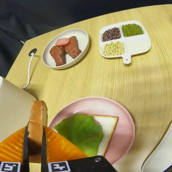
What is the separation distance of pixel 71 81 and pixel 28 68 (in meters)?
0.215

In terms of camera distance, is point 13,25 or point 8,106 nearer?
point 8,106

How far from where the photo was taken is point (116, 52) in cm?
34.7

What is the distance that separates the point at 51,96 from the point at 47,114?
65 mm

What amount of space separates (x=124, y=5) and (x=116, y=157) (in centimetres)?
62.8

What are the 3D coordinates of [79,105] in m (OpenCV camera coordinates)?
(-0.014, 0.053, 0.304)

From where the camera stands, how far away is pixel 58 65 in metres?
0.423

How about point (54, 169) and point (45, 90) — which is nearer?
point (54, 169)

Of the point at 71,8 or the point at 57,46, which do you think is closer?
the point at 57,46

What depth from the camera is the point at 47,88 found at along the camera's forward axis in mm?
410

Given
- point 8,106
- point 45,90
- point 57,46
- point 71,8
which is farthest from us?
point 71,8

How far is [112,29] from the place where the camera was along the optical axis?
15.82 inches

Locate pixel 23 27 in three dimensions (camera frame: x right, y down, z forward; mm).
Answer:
(-450, -530, 830)

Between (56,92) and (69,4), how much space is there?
1.724 feet

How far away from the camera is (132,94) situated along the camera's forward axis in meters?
0.284

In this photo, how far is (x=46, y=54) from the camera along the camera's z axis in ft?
1.619

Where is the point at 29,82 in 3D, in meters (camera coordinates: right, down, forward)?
(-0.218, -0.014, 0.470)

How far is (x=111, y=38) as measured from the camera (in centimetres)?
38.5

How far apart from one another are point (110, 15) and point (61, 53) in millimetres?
289

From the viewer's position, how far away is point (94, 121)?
25.9 centimetres

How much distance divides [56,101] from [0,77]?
6.89 inches

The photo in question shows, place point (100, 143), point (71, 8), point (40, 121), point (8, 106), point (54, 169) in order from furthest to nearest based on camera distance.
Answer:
1. point (71, 8)
2. point (8, 106)
3. point (100, 143)
4. point (40, 121)
5. point (54, 169)

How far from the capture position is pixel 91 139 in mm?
242
